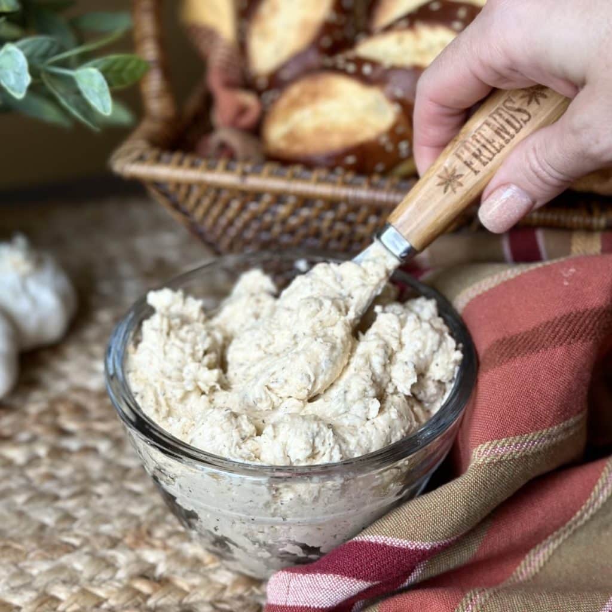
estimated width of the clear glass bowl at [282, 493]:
11.0 centimeters
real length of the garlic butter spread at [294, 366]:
11.6 centimeters
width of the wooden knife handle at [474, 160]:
1.9 centimeters
